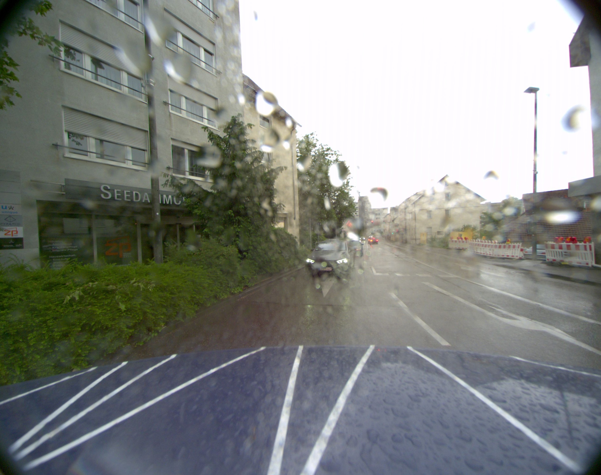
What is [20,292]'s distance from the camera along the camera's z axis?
264 centimetres

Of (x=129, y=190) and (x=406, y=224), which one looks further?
(x=406, y=224)

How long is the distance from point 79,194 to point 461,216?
146 ft

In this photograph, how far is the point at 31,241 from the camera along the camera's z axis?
6.00 metres

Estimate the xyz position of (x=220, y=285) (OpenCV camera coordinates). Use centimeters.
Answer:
(-203, 115, 529)

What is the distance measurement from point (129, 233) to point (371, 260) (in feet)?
48.1

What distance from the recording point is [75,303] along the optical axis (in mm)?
2622

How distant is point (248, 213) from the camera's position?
688 cm

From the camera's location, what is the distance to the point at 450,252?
20731mm

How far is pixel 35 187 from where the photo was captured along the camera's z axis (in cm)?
606

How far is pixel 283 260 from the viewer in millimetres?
10828

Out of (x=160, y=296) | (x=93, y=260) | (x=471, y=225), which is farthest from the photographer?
(x=471, y=225)

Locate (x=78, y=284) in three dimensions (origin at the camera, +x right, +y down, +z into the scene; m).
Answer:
(-3.26, 0.65, 3.08)

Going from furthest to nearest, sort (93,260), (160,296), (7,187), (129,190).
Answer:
(93,260) → (129,190) → (7,187) → (160,296)

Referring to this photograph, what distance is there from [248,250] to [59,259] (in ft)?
25.8

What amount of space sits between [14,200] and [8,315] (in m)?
6.09

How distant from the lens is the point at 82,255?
8683 millimetres

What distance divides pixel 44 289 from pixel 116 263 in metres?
8.25

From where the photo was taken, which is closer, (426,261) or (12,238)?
(12,238)

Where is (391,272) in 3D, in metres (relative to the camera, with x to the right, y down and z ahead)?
(4.41, 1.60, 10.40)

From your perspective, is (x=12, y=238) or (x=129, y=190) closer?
(x=12, y=238)

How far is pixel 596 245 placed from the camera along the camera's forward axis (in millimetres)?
9037

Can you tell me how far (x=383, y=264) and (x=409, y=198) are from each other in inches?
1402
